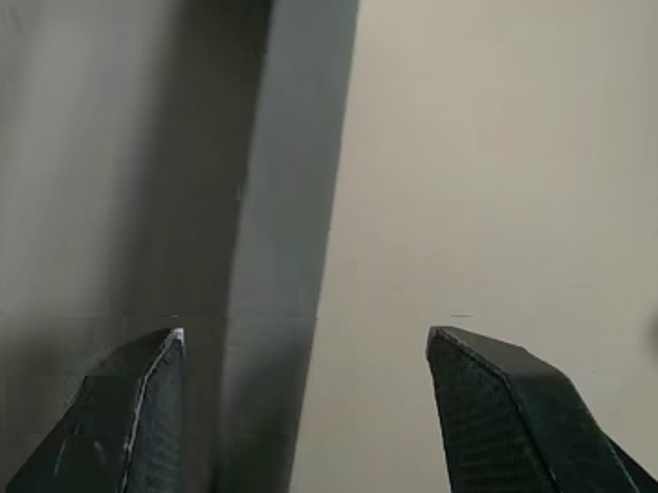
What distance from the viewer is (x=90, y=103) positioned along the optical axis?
0.485 ft

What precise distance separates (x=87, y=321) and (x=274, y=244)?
0.126 feet

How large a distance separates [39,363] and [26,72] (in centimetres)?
6.3

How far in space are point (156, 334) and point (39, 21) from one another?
0.298 ft

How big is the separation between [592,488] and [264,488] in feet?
0.14

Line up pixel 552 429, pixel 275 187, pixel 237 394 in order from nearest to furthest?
1. pixel 552 429
2. pixel 237 394
3. pixel 275 187

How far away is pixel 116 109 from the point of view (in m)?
0.15

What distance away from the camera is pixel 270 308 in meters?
0.12

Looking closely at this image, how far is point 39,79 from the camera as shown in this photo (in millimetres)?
147

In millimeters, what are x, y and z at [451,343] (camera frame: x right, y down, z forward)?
(15, 13, 94)

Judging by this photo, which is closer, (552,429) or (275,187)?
(552,429)

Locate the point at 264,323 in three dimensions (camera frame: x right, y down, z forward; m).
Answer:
(-0.010, 0.012, 0.114)

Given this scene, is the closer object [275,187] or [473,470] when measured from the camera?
[473,470]

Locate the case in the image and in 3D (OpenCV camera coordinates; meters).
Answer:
(270, 217), at (-0.010, -0.005, 0.126)

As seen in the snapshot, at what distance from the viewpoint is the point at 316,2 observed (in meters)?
0.13

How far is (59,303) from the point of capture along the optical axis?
0.427 feet

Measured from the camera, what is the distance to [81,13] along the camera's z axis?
15.5 centimetres

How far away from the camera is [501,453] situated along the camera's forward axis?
0.08m
